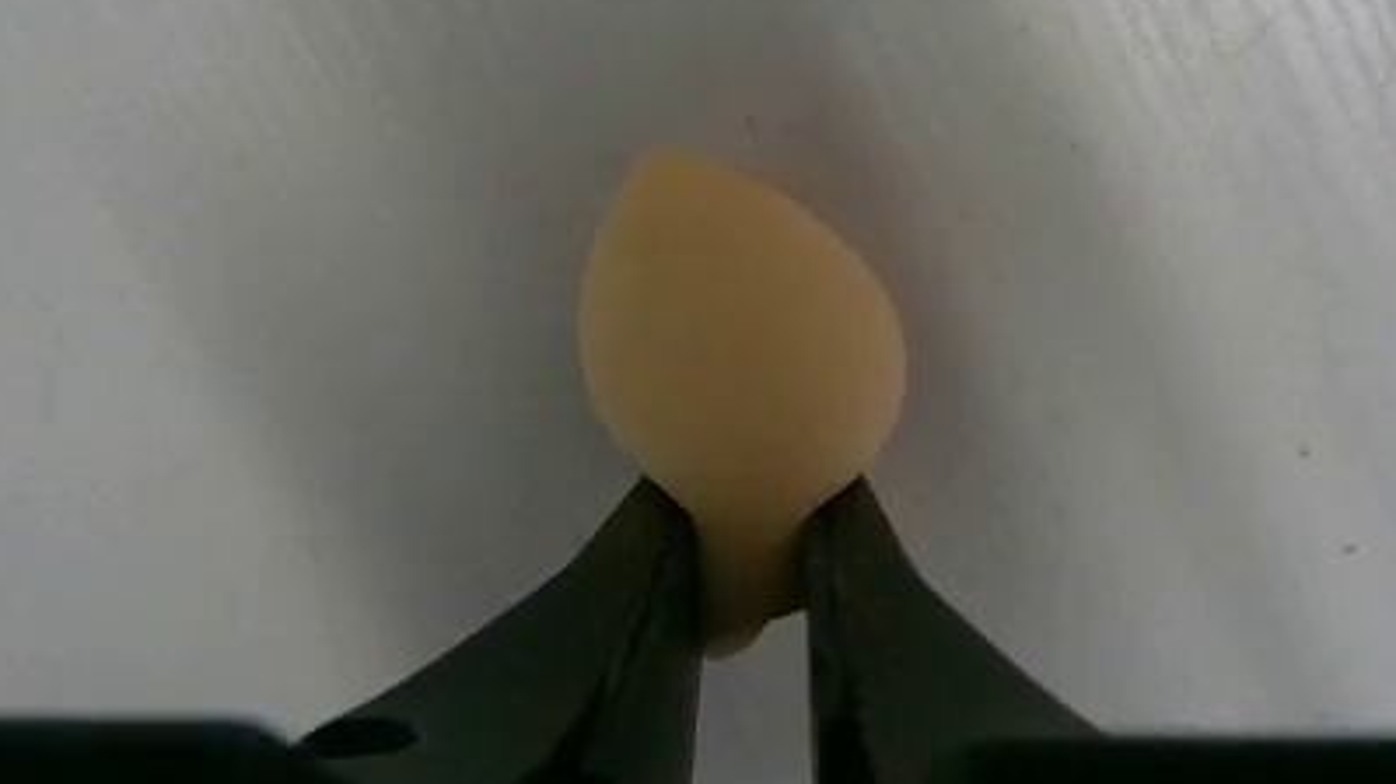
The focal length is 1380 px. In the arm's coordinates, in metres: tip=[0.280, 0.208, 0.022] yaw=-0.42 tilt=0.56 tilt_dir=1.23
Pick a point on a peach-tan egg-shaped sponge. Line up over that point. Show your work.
Peach-tan egg-shaped sponge: at (739, 341)
Spot straight below the gripper: (761, 484)
Error right in the picture ≈ 0.000 m
Error up in the picture ≈ 0.021 m
Picture right, in the arm's axes = (cos(yaw), sin(yaw)) = (cos(-0.42), sin(-0.42)) = (0.913, -0.408)
Picture up, in the arm's axes = (-sin(yaw), cos(yaw)) = (0.408, 0.913)
Move = error right × picture right + error up × picture up = 0.000 × (0.913, -0.408) + 0.021 × (0.408, 0.913) = (0.009, 0.019) m
New position = tip + move = (0.280, 0.208) + (0.009, 0.019) = (0.289, 0.227) m
Length of the move = √(0.009² + 0.019²) = 0.021 m
Lined up to begin with (within 0.02 m)? 0.021 ≥ 0.02, so no
